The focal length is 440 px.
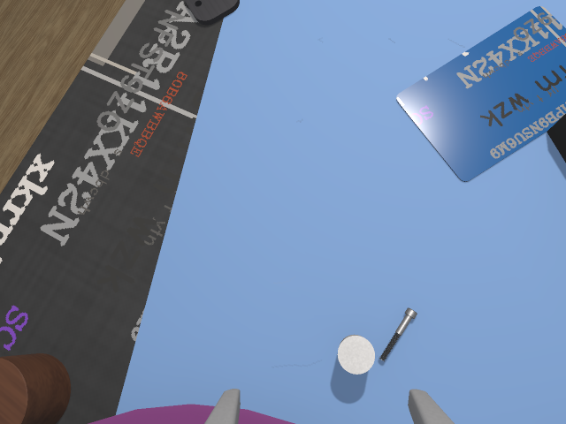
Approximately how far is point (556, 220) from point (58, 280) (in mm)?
231

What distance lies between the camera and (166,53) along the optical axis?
9.44 inches

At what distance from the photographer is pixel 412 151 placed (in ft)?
0.678

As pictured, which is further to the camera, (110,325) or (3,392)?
(110,325)

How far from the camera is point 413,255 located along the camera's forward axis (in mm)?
195

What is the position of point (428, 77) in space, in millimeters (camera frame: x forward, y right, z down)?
(214, 71, -66)

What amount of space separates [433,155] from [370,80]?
0.049m

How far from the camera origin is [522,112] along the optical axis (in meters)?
0.203

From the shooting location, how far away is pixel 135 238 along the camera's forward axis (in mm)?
215

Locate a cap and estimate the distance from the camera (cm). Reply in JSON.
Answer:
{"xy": [355, 354], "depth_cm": 16.6}

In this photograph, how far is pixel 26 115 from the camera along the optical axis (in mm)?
1373

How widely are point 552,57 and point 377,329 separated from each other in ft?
0.499

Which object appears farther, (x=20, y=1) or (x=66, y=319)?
(x=20, y=1)

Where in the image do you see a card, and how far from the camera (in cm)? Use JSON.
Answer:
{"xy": [493, 94], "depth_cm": 20.7}

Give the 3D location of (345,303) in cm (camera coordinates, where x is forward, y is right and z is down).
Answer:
(19.4, 2.7, 4.0)

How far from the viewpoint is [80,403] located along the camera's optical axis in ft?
0.652

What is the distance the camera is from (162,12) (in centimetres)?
24.7

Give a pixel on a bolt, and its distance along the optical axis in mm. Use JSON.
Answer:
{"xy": [399, 331], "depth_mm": 184}

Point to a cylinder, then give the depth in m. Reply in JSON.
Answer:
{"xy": [33, 389], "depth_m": 0.177}

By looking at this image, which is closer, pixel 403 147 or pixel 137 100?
pixel 403 147

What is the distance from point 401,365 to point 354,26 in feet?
0.548
